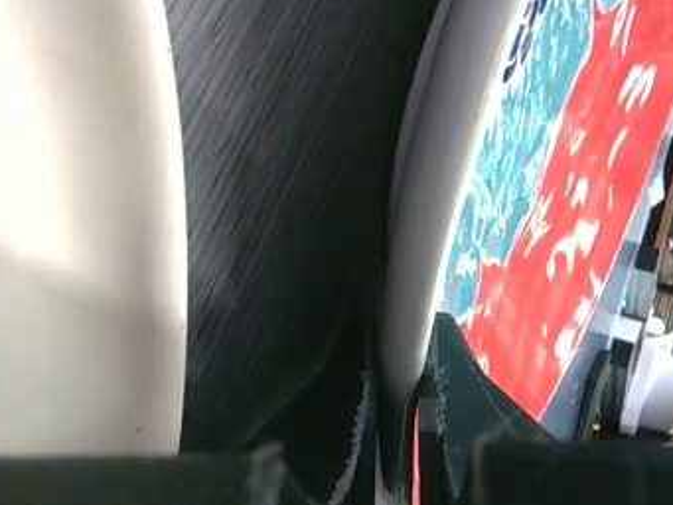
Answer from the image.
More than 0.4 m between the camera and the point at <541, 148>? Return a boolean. False
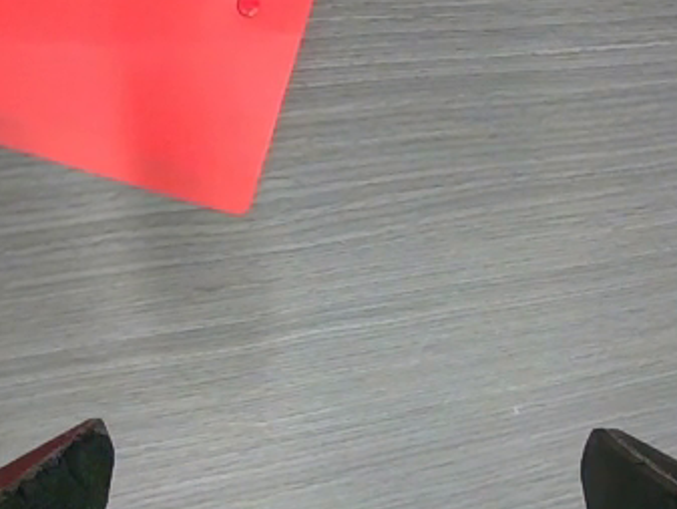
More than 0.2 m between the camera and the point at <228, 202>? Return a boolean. True
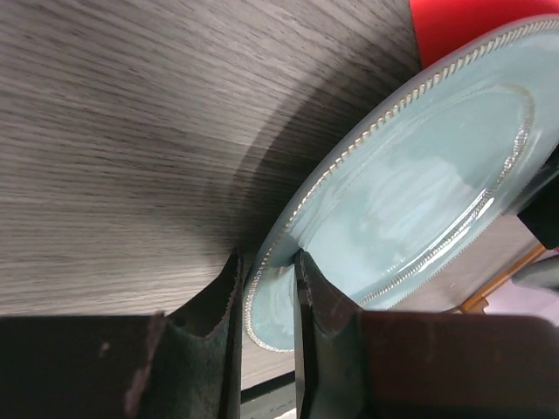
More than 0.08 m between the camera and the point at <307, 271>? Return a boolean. True
